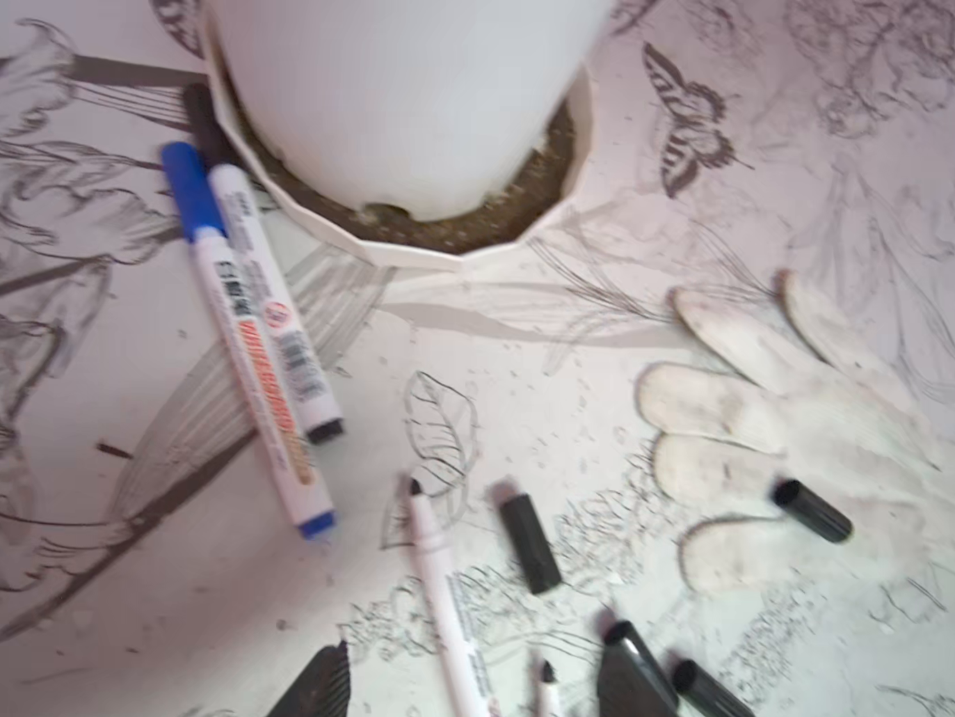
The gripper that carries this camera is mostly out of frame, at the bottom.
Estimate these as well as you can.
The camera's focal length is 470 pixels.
Input: What lateral correction lines the TCP up with the white knitted glove? A rough figure will do. Write numbers in words.
Output: Right: one hundred seventy-eight millimetres
Input: By how much should the gripper move forward to bring its tips level with the blue cap at (199, 213)? A rough figure will do. Write numbers in words.
Output: One hundred twenty-two millimetres
Input: How deep is the white pen at (464, 665) relative to the fingertips, in the gripper's pointing direction? A rough figure will do. Write numbers in words.
Output: Forty-seven millimetres
Input: Identify whether the blue cap at (199, 213) is left or right of the gripper in the image.
Output: Left
Input: In its own camera frame, must the tool tip rise or drop to point straight at the blue cap at (199, 213)?
Output: Up
